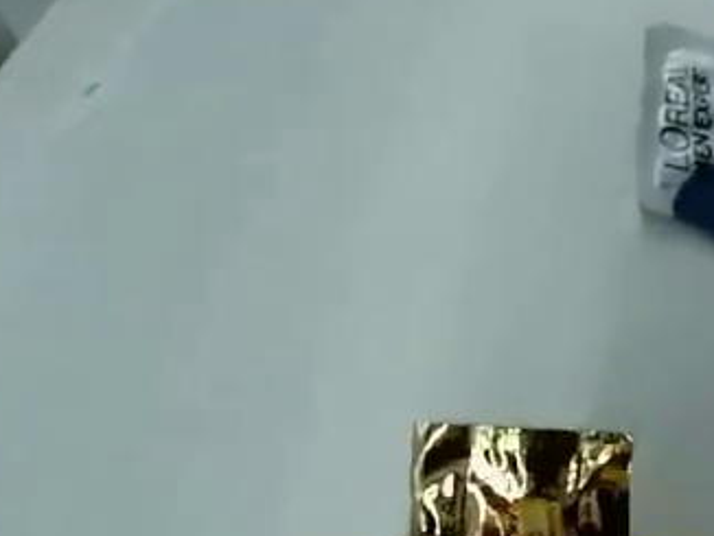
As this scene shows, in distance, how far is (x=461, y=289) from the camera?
0.461 feet

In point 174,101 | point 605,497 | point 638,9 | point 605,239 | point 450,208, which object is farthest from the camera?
point 174,101

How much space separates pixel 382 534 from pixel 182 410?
0.085m

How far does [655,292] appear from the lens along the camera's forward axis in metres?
0.121

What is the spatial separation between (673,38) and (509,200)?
126mm

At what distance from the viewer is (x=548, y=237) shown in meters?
0.139

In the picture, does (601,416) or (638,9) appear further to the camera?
(638,9)

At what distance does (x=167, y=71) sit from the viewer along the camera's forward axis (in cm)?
25.9

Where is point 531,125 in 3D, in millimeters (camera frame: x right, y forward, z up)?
(61, 159, 55)

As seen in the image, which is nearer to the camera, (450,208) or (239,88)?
(450,208)

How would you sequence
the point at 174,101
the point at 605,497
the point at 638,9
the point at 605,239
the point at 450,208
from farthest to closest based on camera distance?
the point at 174,101, the point at 638,9, the point at 450,208, the point at 605,239, the point at 605,497

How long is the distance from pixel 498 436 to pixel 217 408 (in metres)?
0.095

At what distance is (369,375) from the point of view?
0.455 feet

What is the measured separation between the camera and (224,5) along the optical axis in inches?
10.92

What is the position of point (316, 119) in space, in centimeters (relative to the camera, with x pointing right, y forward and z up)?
(-2.0, 19.2, 6.3)

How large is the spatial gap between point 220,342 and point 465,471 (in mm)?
96

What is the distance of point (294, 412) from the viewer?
14.2 cm

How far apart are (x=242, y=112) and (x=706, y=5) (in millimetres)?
242

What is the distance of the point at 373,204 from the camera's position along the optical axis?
0.538ft

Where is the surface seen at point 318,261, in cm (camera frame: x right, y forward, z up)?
(-1.3, 16.1, 0.2)

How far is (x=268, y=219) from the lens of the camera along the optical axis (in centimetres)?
17.6

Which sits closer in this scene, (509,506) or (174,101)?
(509,506)

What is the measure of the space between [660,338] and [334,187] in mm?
124
